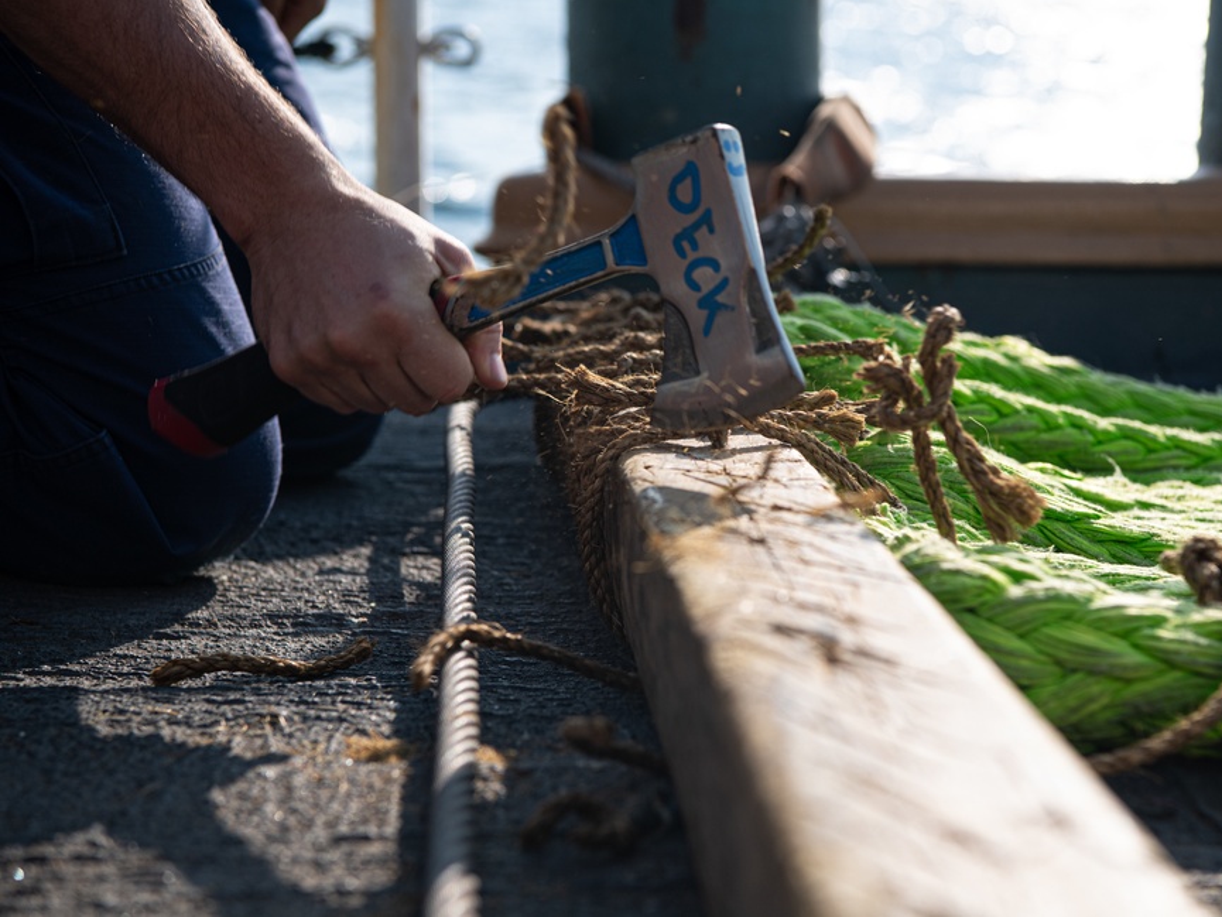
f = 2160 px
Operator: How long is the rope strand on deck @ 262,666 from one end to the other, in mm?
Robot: about 105 millimeters
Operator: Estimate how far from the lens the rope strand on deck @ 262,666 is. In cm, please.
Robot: about 102.6 centimeters
